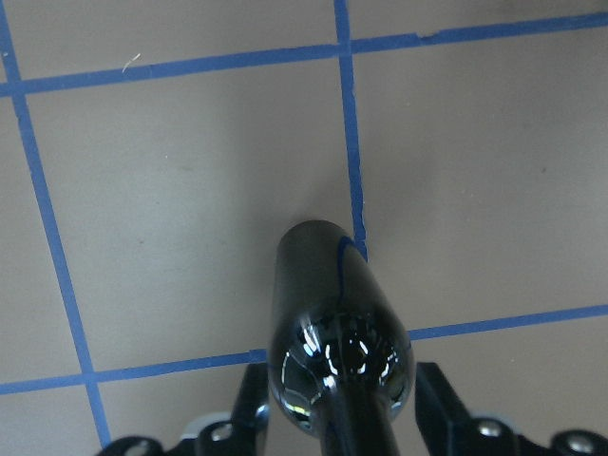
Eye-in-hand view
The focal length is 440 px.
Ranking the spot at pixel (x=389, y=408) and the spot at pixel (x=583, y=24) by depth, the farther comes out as the spot at pixel (x=583, y=24).
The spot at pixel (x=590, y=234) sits 0.368 metres from the camera.
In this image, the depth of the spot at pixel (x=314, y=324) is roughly 0.180 metres.
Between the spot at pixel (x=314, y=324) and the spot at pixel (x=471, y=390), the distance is 0.283 metres.
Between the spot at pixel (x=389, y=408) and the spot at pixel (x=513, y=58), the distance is 0.285 metres.
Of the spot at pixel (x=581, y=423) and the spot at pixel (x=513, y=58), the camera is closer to the spot at pixel (x=513, y=58).
